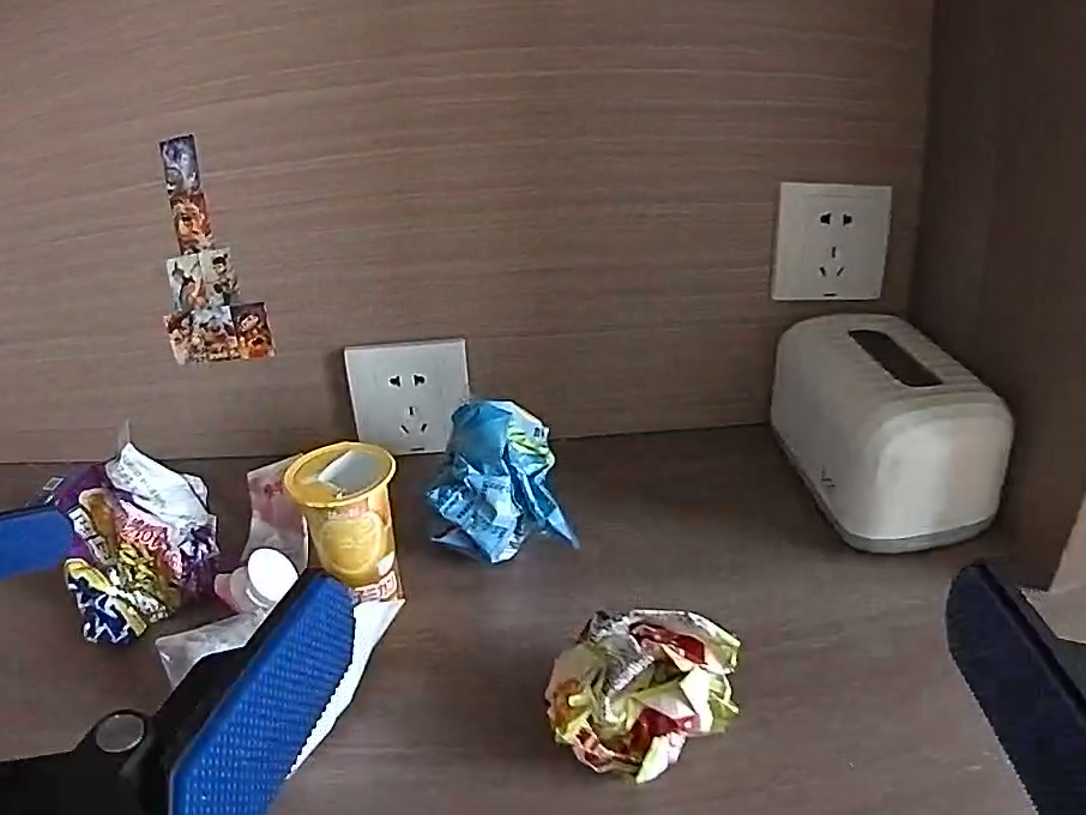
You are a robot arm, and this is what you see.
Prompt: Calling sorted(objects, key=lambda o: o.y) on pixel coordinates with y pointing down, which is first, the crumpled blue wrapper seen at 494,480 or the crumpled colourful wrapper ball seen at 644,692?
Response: the crumpled blue wrapper

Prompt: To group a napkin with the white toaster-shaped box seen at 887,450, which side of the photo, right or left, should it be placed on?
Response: right

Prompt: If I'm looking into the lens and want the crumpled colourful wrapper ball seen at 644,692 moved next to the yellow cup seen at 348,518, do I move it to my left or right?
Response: right

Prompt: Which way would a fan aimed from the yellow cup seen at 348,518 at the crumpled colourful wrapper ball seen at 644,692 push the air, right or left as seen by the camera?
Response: right

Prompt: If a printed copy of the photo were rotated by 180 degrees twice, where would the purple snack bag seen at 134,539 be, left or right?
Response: left

